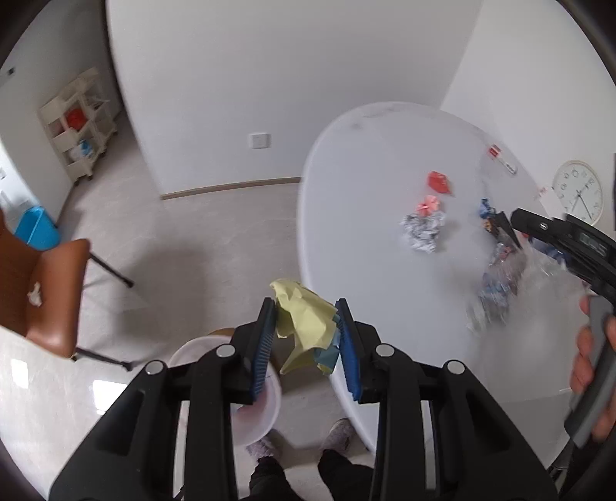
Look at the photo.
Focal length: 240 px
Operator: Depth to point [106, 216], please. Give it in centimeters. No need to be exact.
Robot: Its depth is about 116 cm.
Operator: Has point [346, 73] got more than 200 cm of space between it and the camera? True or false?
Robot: False.
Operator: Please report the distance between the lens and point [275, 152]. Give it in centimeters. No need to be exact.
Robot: The depth is 121 cm.
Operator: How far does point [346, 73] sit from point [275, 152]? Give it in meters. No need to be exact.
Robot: Best guess: 0.58 m.
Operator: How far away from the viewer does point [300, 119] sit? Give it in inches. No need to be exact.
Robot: The depth is 41 in.
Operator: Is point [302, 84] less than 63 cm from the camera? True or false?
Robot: False.
